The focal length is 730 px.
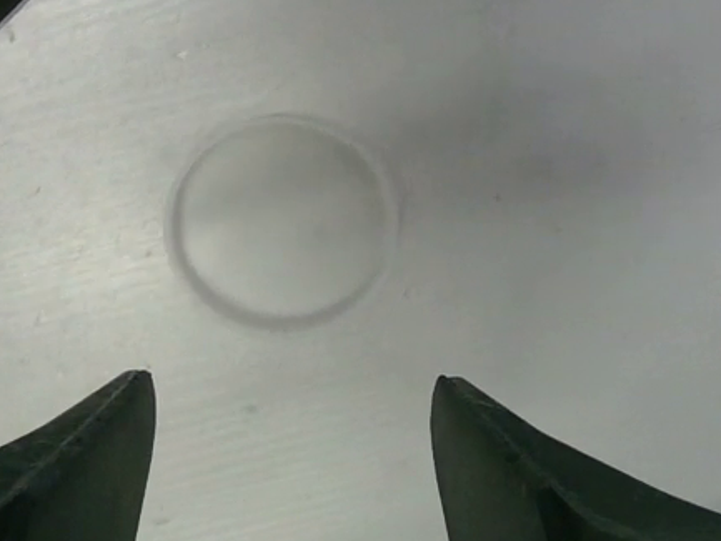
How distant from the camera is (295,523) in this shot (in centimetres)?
24.8

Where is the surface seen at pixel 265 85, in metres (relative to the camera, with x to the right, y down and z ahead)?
(-0.025, -0.049, 0.192)

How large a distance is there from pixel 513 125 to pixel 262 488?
0.142m

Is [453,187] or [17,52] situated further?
[453,187]

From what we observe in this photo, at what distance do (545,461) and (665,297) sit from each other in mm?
148

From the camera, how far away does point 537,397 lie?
0.237 meters

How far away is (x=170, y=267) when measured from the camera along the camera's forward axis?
20.9 cm

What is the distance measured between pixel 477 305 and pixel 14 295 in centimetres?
13.9

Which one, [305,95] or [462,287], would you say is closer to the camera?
[305,95]

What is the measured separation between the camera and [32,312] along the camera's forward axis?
0.210 meters

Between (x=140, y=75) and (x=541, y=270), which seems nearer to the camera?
(x=140, y=75)

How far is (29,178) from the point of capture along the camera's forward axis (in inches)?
7.68

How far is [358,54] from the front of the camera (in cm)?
19.2

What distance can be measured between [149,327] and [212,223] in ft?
0.128

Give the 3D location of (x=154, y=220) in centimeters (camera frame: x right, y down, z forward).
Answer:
(-5.9, -1.4, 20.3)

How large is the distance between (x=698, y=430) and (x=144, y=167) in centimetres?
19.8

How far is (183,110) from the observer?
0.192 metres

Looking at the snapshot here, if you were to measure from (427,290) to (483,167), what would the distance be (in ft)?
0.130

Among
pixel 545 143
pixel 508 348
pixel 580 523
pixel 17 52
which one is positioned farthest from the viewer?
pixel 508 348

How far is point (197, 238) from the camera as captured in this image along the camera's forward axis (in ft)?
0.676

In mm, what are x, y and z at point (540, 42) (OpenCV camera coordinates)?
(46, -59, 195)

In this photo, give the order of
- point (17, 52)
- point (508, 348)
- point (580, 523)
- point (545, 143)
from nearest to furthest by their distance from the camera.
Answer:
point (580, 523) < point (17, 52) < point (545, 143) < point (508, 348)

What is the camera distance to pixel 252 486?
0.241m
